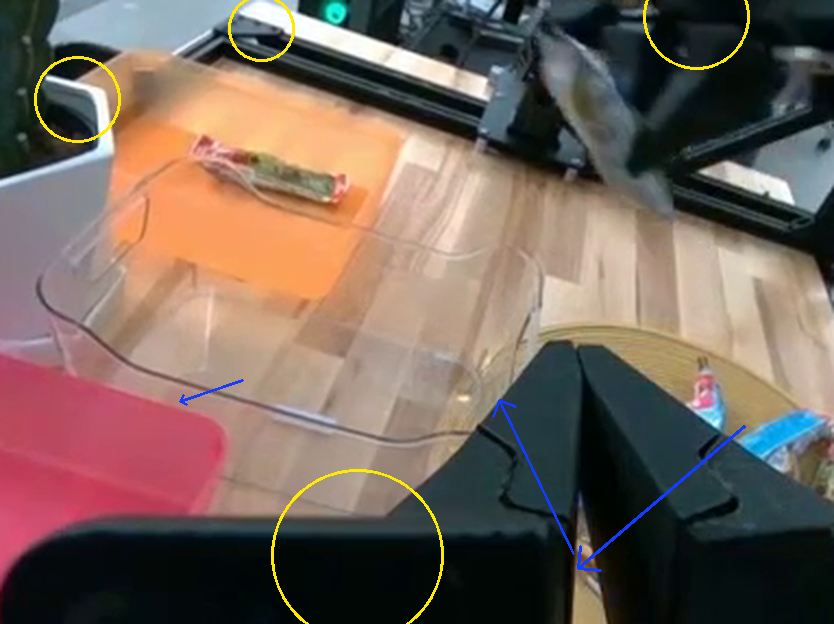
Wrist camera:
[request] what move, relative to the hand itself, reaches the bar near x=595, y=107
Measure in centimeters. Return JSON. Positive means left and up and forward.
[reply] {"left_cm": -2.6, "up_cm": 0.6, "forward_cm": 25.9}
